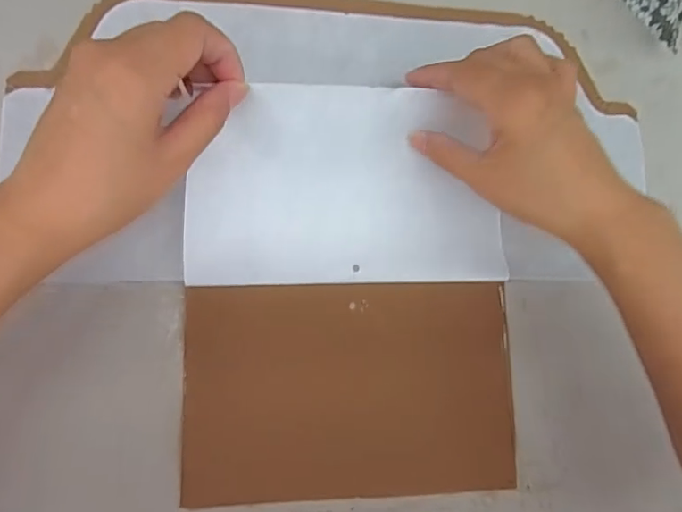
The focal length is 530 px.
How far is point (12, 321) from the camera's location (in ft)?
1.001

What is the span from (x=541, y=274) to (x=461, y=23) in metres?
0.179

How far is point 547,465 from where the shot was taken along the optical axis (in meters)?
0.344

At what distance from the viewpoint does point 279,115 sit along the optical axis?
11.42 inches

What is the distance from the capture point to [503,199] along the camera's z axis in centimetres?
29.6

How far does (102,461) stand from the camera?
306 millimetres

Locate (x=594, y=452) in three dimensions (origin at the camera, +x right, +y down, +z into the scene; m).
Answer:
(0.166, 0.129, 0.354)

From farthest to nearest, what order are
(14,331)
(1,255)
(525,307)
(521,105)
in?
(525,307) > (14,331) > (521,105) > (1,255)

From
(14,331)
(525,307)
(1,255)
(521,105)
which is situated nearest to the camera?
(1,255)

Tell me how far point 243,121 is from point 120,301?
131 mm

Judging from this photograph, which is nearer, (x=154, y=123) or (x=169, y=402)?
(x=154, y=123)

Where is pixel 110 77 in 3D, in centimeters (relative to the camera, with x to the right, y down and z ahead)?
(-9.2, -7.2, 20.7)

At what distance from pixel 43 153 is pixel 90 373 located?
151 millimetres

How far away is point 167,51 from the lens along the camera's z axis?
0.219 m

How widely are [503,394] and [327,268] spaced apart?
14.1cm

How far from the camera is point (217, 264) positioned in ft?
1.016

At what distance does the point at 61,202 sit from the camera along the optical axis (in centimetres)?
21.2

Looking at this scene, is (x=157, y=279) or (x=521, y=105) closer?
(x=521, y=105)

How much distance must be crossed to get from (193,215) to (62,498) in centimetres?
17.7

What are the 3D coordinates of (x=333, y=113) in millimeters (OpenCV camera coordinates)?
(-4, -81, 299)

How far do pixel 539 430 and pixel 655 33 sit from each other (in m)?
0.293

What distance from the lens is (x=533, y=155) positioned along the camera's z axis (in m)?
0.279
